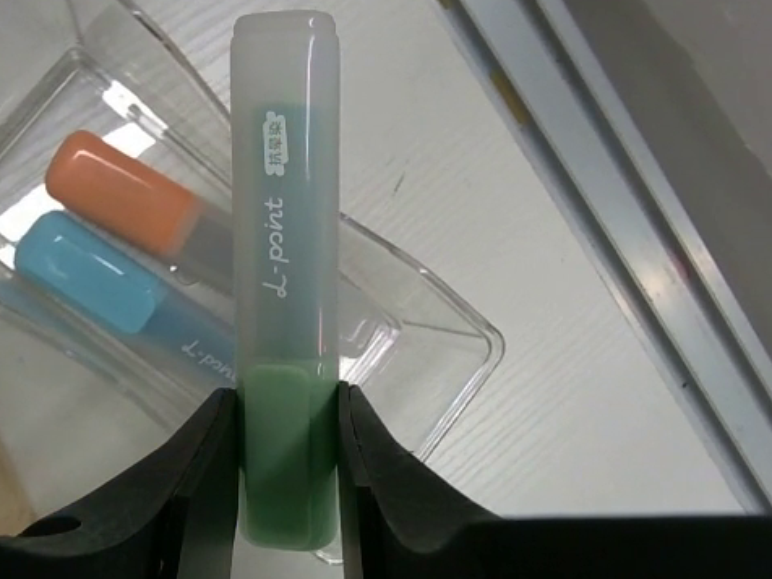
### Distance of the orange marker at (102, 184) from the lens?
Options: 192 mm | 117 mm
192 mm

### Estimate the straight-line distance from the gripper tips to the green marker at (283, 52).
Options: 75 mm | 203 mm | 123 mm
75 mm

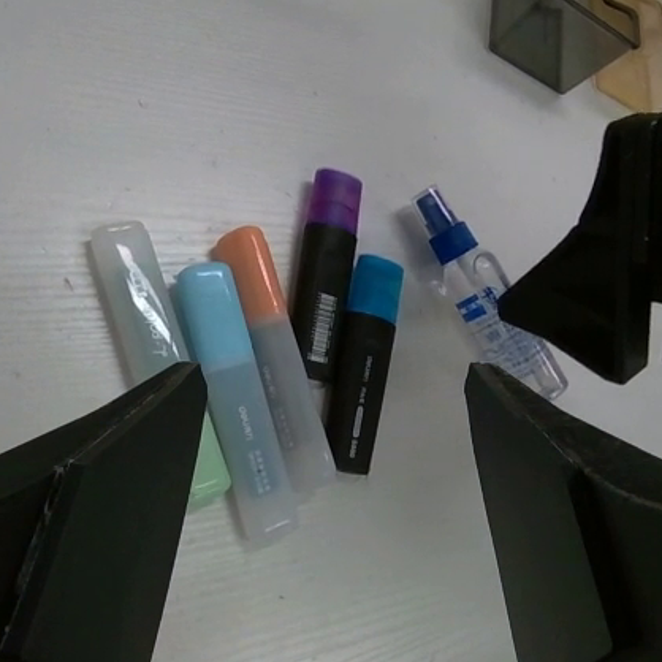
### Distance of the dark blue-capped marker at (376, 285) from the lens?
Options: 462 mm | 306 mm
306 mm

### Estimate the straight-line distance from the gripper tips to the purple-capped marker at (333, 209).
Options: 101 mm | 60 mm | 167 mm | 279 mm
167 mm

